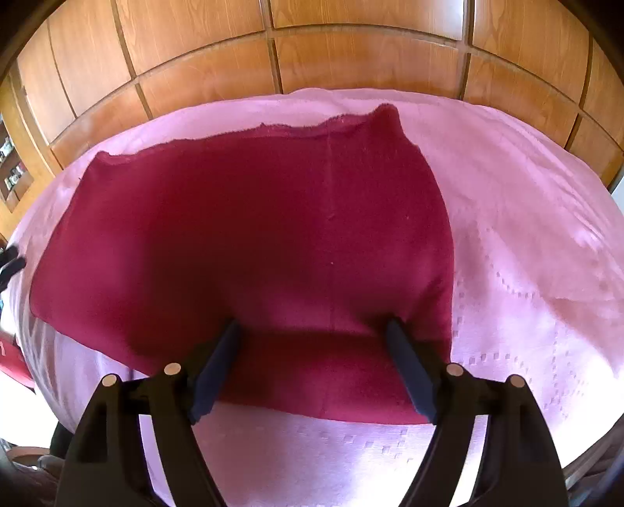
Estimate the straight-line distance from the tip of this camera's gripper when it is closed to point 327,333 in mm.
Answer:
20

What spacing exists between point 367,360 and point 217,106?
45.1 centimetres

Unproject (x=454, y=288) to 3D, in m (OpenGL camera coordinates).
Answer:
(0.088, -0.017, -0.128)

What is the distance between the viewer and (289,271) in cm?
12.1

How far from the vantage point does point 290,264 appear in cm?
12.3

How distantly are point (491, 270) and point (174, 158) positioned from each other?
0.27 meters

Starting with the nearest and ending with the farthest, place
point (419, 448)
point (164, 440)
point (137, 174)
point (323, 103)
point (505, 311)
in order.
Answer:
point (164, 440), point (419, 448), point (505, 311), point (137, 174), point (323, 103)

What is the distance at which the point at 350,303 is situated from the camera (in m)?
0.11

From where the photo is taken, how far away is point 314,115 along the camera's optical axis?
27.3cm

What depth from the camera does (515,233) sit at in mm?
147

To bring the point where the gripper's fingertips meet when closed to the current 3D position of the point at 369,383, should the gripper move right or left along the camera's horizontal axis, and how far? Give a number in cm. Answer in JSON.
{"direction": "right", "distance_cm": 2.5}

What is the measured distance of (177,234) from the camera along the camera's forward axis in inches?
5.35

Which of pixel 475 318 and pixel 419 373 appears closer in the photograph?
pixel 419 373

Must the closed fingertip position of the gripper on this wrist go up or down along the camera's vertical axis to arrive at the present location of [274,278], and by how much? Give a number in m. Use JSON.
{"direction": "up", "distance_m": 0.028}

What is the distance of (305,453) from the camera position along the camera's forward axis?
0.08 meters

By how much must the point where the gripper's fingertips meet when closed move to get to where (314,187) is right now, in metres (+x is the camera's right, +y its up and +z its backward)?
(0.001, 0.081, -0.013)

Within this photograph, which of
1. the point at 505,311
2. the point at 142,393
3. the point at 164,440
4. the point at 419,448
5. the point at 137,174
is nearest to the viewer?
the point at 164,440

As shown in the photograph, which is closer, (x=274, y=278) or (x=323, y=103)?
(x=274, y=278)

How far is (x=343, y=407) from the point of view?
0.09 meters

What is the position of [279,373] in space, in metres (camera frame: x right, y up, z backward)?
(-0.015, -0.052, -0.102)

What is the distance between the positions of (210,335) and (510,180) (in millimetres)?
314

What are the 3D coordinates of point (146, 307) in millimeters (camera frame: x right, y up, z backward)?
(-98, -28, -118)

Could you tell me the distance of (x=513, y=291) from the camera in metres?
0.12

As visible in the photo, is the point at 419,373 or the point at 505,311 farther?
the point at 505,311

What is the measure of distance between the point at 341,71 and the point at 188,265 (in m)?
0.45

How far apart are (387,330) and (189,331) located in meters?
0.10

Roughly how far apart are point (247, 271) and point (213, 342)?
0.145 ft
